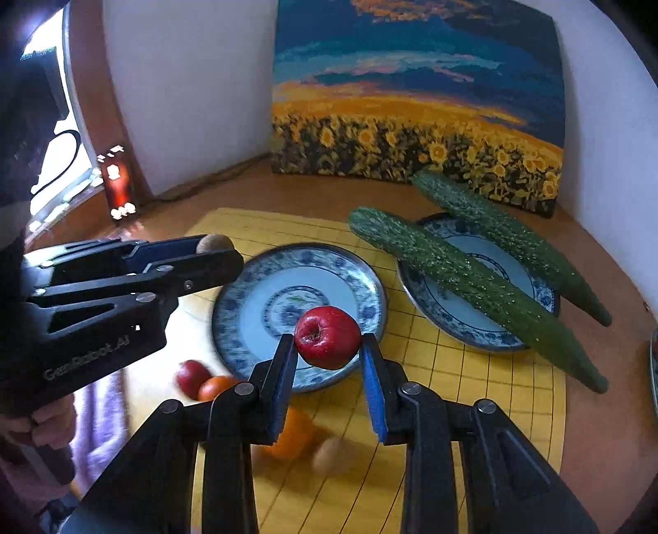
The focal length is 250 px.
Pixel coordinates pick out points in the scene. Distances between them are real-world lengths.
- Calculate the distance from the point at <508, 262> to the point at <355, 164>.
- 0.26 meters
- The point at <505, 314> is how far from the point at <265, 327>?
- 0.18 meters
- What is the true 3D distance from the point at <385, 74> to the point at <441, 418>?
- 0.41 meters
- Less than 0.45 meters from the camera: is that where the point at <265, 327> is?
- yes
- How far back from the lens is the point at <441, 418>?
- 0.06 meters
- Quick one: depth of the point at <269, 96>?
- 0.40 meters
- Which one is deeper in the image, the point at <385, 74> or the point at <505, 314>?
- the point at <385, 74>
- Estimate the camera's range to the point at <508, 262>.
- 0.22 meters
